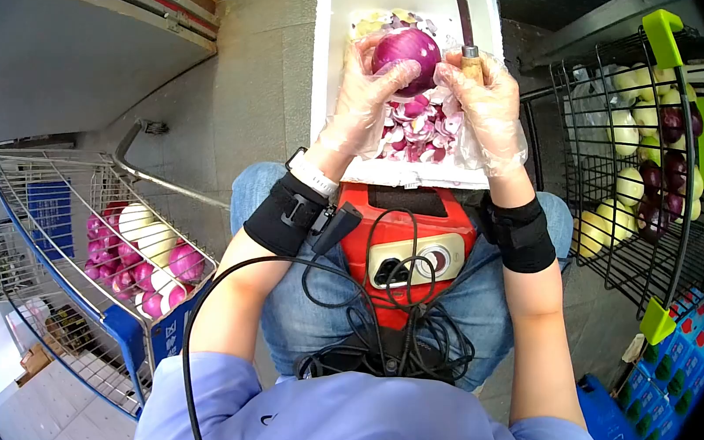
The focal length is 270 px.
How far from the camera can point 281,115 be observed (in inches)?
33.71

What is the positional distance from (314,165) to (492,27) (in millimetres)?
591

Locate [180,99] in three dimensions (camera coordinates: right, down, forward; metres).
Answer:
(-0.729, -0.506, 0.891)

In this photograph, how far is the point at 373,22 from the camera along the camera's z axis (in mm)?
715

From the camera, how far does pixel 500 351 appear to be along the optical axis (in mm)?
352

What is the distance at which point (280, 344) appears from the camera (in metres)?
0.400

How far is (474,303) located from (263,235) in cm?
31.6

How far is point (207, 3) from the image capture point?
28.04 inches

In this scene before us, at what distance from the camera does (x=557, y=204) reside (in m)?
0.306

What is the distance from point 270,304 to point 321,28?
58.2 centimetres

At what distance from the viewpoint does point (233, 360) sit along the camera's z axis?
0.221 meters

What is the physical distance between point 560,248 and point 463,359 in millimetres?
206

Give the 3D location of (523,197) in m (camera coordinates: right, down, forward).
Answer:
(0.173, -0.019, 0.230)

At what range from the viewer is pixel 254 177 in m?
0.343

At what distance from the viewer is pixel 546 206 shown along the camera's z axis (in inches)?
12.23

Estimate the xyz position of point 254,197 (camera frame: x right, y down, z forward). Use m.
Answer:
(-0.128, -0.029, 0.338)
